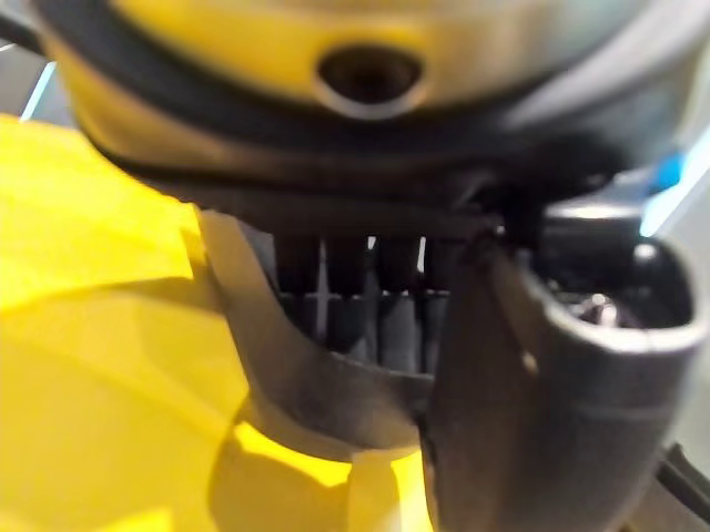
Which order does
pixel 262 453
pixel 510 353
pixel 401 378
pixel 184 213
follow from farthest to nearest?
pixel 184 213, pixel 262 453, pixel 401 378, pixel 510 353

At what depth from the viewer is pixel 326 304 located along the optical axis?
9.4 cm

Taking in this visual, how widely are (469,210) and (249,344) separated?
0.08m

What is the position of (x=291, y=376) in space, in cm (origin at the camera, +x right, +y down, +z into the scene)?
(-2.3, 2.7, 10.0)

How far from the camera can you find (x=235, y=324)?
0.361ft

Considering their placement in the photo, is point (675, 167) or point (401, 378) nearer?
point (675, 167)

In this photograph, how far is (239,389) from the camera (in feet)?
0.41

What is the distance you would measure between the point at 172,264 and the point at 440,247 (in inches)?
4.83

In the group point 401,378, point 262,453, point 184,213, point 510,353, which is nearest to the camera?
point 510,353

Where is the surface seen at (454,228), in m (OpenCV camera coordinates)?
(0.016, -0.011, 0.065)

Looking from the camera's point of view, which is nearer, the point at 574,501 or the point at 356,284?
the point at 574,501

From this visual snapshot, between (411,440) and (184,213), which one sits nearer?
(411,440)

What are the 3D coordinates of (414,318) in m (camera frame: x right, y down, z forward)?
(0.012, 0.009, 0.093)

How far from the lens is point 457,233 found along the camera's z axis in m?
0.07

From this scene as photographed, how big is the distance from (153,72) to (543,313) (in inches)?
2.36

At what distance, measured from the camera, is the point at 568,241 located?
4.6 cm

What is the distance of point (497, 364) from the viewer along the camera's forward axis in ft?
0.17

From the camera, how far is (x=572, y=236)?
0.152 feet

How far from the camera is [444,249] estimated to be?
0.09 m

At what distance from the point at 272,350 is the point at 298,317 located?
1.5cm

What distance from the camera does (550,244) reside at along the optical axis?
0.154ft

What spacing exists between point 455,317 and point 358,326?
3.7 cm
